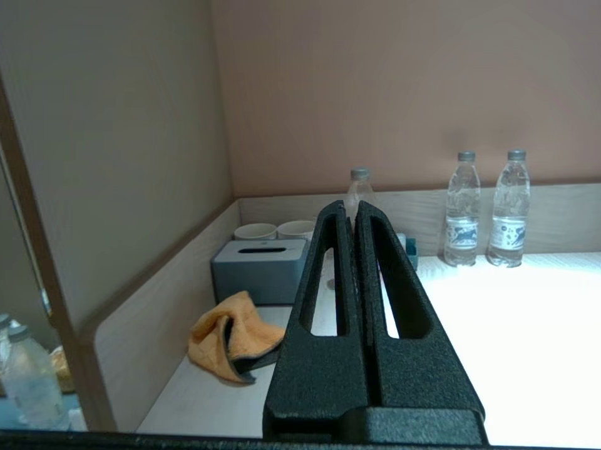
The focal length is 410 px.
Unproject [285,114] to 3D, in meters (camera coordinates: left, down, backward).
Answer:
(0.029, -0.226, -0.837)

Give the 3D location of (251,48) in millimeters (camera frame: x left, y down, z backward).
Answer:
(93, -344, -797)

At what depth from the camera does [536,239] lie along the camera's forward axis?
2.746 ft

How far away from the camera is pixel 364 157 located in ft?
2.79

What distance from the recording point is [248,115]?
0.84 meters

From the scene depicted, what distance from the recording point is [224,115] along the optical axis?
2.789 feet

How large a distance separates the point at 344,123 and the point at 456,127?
22.6cm

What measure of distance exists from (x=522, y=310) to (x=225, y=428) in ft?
1.62

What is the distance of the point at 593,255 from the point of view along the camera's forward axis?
81.6 cm

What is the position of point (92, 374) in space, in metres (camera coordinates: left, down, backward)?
(0.212, 0.153, -0.420)

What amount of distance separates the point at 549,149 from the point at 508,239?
20.5 cm

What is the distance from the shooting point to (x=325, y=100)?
2.687 feet

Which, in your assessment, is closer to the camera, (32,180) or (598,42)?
(32,180)

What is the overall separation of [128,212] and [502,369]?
51.9cm

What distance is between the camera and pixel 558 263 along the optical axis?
795mm

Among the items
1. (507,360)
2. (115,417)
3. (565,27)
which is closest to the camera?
(115,417)

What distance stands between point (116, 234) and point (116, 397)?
180 millimetres

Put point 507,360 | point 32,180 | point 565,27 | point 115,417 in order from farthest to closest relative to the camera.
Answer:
point 565,27
point 507,360
point 115,417
point 32,180

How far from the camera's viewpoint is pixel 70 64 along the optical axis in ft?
1.33

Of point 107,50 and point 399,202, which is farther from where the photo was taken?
point 399,202

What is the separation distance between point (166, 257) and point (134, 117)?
197mm

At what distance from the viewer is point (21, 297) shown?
1058mm
